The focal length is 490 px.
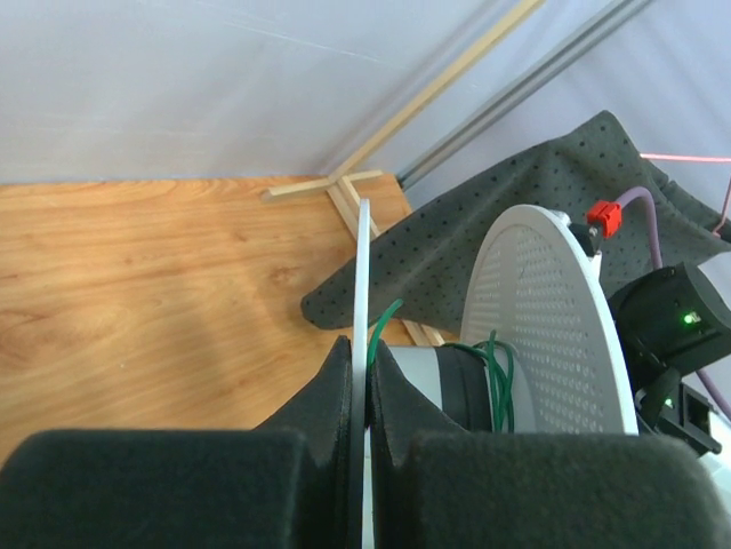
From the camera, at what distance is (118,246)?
51.4 centimetres

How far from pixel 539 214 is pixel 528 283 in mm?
25

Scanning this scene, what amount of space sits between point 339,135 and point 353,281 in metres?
0.263

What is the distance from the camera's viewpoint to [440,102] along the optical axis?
0.758 meters

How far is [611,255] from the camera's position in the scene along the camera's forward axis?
0.576 metres

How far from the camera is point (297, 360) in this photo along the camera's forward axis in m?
0.604

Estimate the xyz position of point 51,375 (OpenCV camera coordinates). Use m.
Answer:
(-0.272, 0.088, 0.422)

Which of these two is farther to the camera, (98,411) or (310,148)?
(310,148)

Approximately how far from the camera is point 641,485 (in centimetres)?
3.2

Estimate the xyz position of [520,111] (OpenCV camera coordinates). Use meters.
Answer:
(0.261, -0.275, 0.833)

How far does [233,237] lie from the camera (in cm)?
62.3

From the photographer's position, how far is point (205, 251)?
1.914 feet

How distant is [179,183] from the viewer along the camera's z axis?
604mm

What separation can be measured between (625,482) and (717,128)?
0.822 metres

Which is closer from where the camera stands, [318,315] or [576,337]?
[576,337]

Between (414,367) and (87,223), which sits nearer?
(414,367)

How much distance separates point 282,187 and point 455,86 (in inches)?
11.67
